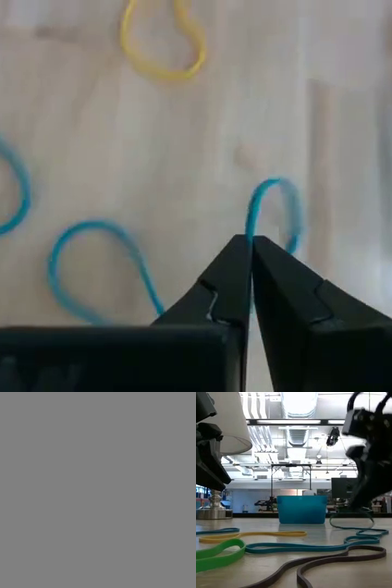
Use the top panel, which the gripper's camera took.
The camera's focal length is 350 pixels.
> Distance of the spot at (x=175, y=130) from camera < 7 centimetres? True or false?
False.
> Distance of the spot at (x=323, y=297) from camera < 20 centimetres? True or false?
True.
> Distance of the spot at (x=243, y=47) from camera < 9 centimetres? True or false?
False.
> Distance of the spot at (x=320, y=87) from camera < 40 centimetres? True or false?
True.
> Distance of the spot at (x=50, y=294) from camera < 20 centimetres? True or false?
True.
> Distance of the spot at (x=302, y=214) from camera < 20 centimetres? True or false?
True.
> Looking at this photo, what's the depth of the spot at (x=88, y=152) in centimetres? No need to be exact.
About 14 centimetres.
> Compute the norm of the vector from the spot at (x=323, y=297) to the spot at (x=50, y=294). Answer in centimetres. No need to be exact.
About 9 centimetres.
